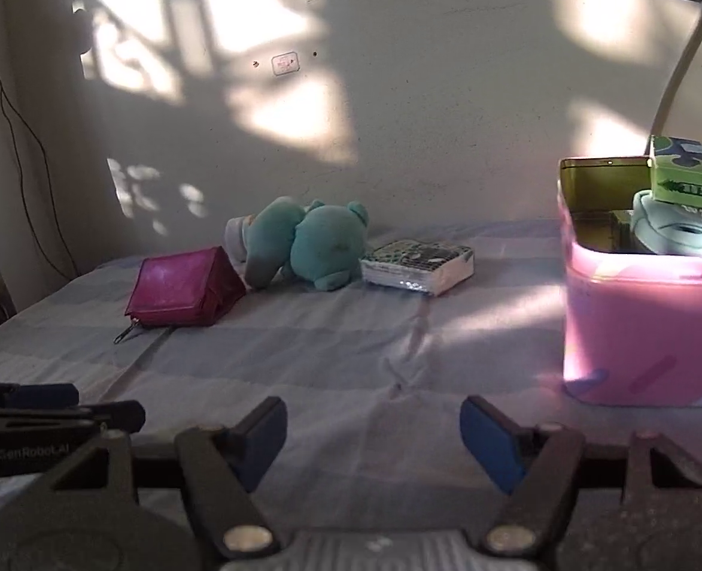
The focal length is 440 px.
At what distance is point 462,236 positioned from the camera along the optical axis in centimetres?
44.8

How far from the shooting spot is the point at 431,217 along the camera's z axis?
1.683 feet

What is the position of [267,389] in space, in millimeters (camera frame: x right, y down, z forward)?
(-49, 60, 255)

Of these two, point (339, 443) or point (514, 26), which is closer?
point (339, 443)

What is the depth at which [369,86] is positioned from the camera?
18.43 inches

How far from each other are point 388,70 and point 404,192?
0.143 meters

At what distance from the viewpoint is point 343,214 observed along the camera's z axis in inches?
15.25

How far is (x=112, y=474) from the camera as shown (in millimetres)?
69

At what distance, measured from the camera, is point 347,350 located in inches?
10.90

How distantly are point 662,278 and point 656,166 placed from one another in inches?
6.18

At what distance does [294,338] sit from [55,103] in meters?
0.686

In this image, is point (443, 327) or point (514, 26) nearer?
point (443, 327)

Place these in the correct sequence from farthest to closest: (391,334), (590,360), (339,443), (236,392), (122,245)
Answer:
(122,245), (391,334), (236,392), (339,443), (590,360)

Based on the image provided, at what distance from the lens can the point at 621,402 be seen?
0.561 feet

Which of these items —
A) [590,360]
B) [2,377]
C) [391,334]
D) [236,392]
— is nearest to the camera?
[590,360]

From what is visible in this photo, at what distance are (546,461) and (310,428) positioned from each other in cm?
15.5

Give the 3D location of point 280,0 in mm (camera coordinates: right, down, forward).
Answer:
(-88, -338, 448)

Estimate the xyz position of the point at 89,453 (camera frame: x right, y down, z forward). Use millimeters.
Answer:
(-55, 34, 76)

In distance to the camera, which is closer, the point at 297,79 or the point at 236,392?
the point at 236,392

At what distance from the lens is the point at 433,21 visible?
412 millimetres

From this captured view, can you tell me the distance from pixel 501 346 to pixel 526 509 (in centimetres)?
19.2

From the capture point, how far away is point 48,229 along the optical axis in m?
0.722

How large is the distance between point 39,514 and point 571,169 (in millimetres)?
478
